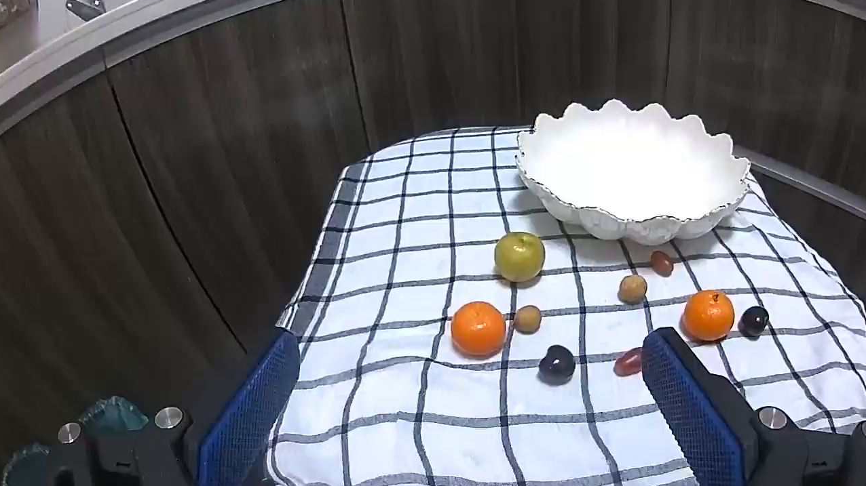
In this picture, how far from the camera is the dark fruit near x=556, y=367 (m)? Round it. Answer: 0.29 m.
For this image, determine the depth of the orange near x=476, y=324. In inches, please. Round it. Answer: 12 in.
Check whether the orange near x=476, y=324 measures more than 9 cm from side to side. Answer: No.
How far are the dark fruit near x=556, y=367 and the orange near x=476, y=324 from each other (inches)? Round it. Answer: 3 in.
